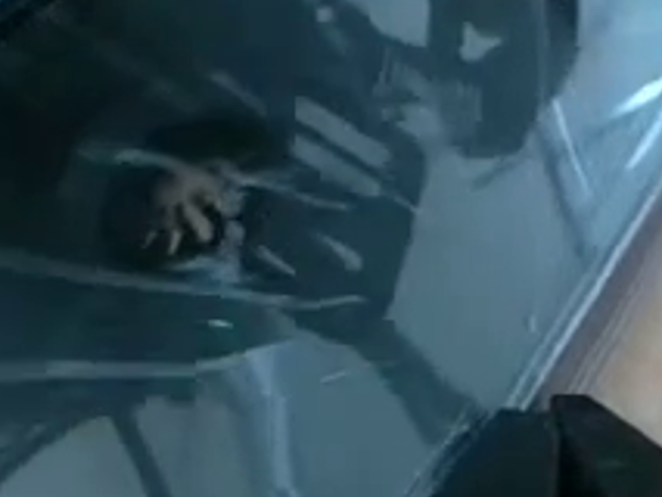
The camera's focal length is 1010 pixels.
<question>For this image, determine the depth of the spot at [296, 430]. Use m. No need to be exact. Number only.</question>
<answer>0.11</answer>
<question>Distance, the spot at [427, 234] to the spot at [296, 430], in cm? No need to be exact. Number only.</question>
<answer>3</answer>
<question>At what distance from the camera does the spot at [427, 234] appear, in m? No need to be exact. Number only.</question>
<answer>0.12</answer>
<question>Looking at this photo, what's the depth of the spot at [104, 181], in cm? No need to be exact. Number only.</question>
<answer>14</answer>
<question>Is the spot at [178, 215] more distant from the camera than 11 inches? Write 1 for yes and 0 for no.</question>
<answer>0</answer>
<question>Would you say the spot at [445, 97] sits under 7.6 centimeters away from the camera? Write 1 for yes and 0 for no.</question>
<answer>0</answer>
